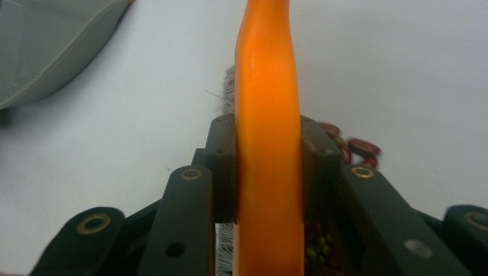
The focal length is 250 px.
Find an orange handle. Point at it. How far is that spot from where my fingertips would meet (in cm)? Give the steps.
Where the fingertips would meet: pixel (263, 152), depth ≈ 11.2 cm
Orange handle: pixel (268, 235), depth ≈ 7.9 cm
Ahead = object depth − fingertip depth = 7.9 − 11.2 = -3.3 cm
Right of the fingertips ≈ -0.1 cm
Down from the fingertips ≈ 2.4 cm
Total distance = √(ahead² + right² + down²) = √((-3.3)² + (-0.1)² + 2.4²) = 4.1 cm
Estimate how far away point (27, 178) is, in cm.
19.8
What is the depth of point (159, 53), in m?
0.186
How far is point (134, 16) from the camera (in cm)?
20.2
